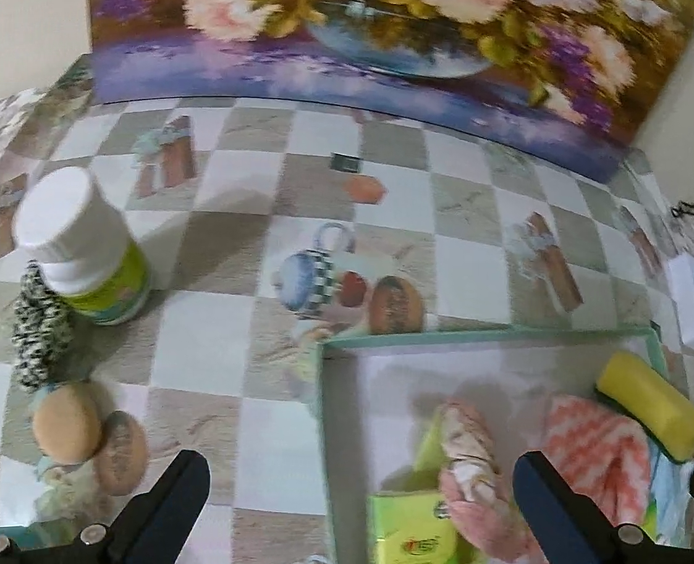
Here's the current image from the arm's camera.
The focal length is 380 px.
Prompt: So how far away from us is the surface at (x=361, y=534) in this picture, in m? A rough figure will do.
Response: Looks like 0.18 meters.

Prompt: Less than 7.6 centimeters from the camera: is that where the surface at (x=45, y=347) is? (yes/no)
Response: No.

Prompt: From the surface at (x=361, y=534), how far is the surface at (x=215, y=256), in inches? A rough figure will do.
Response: Approximately 8 inches.

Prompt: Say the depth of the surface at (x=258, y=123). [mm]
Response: It's 321 millimeters away.

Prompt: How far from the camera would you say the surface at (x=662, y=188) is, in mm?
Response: 394 millimeters.

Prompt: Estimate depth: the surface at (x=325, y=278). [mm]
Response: About 255 millimeters from the camera.

